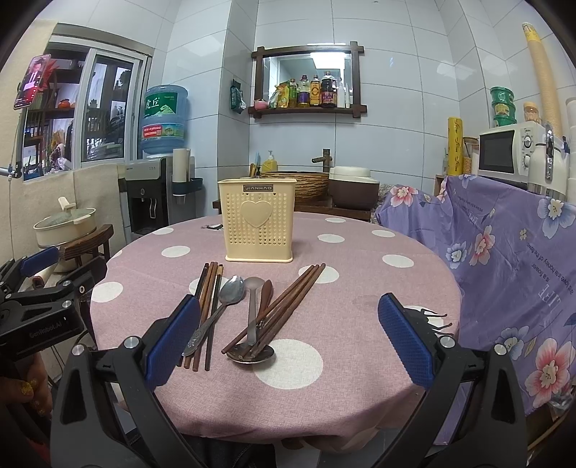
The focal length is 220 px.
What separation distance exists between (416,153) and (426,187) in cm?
23.1

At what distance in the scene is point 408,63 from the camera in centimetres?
100.2

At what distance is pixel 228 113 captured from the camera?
1.141 m

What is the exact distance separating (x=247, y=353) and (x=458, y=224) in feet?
3.561

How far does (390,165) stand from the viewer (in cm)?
126.6

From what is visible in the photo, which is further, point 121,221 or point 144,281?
point 121,221

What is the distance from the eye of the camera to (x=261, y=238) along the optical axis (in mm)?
414

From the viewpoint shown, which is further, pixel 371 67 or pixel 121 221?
pixel 371 67

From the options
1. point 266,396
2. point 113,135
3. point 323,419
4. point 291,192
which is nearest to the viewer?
point 323,419

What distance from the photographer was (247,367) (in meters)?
0.186

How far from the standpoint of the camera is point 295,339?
0.229 metres

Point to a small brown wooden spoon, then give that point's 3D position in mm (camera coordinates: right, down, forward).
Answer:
(265, 293), at (-32, 86, 303)

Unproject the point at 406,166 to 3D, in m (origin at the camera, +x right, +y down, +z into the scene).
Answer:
(0.759, -0.423, 1.241)

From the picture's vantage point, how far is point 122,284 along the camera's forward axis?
304mm

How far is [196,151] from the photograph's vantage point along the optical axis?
3.727ft

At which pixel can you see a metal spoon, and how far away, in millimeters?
(215, 313), 258 millimeters

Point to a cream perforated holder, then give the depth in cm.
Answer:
[257, 219], 40.1 cm

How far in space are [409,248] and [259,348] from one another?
0.459 metres

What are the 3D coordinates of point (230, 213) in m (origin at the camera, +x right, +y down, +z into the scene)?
(-0.106, -0.035, 0.398)

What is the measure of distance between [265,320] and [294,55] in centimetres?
164.9
